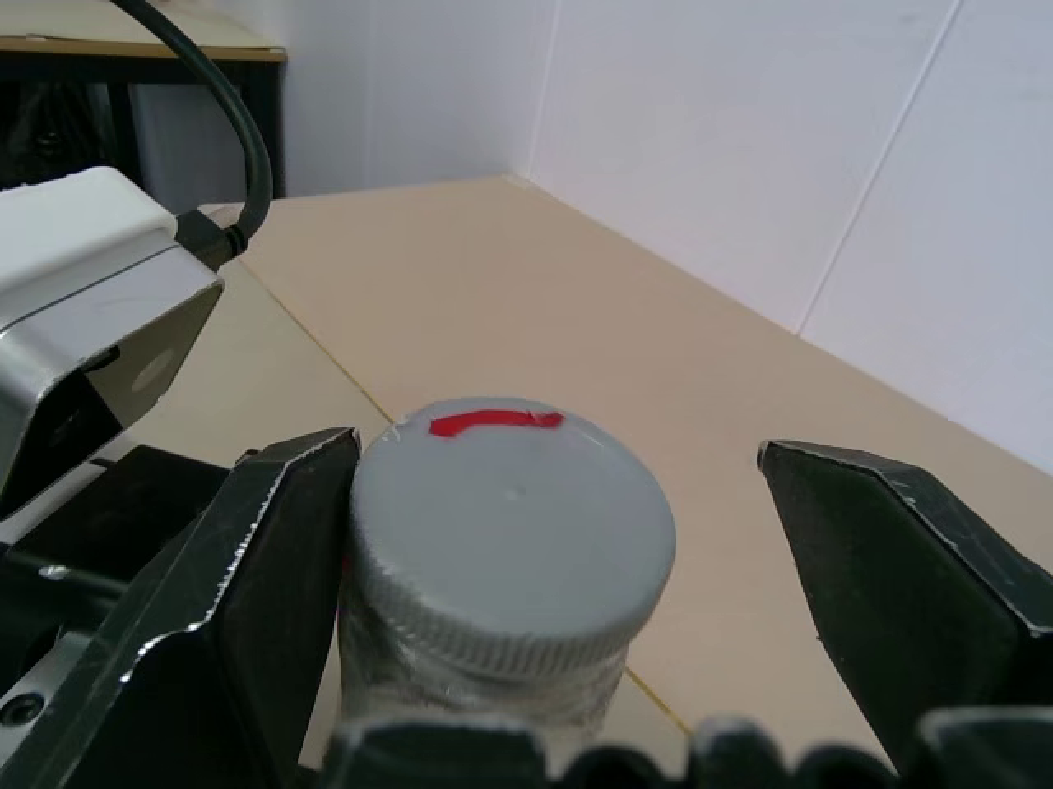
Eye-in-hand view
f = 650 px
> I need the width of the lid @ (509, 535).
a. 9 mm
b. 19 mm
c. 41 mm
c
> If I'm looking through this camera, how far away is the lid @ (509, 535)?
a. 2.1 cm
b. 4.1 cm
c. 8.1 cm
c
